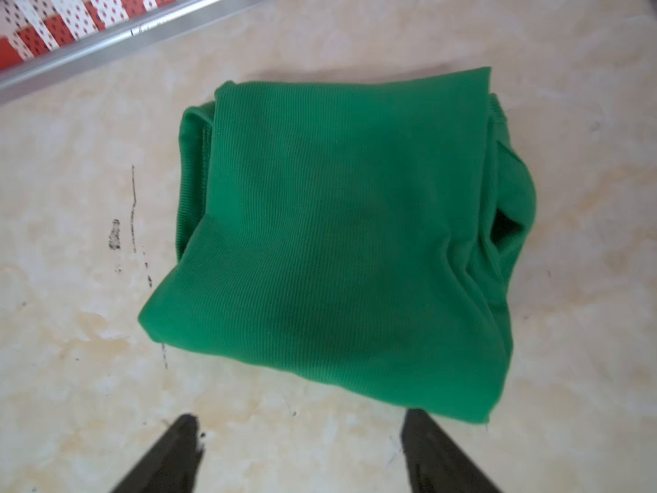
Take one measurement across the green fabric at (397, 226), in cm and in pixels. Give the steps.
True span: about 19.3 cm
Opposite edges: (182, 179), (518, 253)
Span in the image = sqrt((518 - 182)^2 + (253 - 179)^2) = 344 px
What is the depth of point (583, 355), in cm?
15.9
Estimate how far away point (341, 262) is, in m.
0.148
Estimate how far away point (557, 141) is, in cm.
18.1
